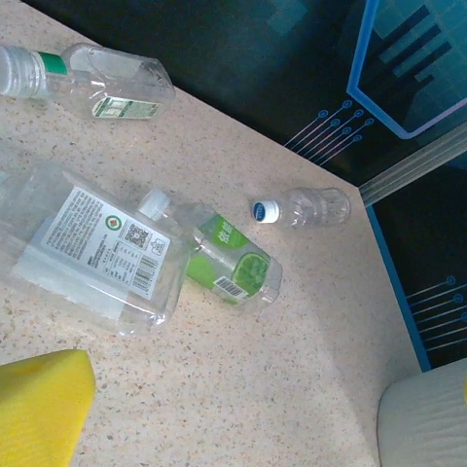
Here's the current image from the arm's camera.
What's the end-to-end length of the white label at (90,233)? 0.082 metres end to end.
how far apart the white label at (90,233) and the small bottle at (96,82) I'd say 0.163 metres.
Which is the more distant of the white label at (90,233) and the small bottle at (96,82)? The small bottle, by depth.
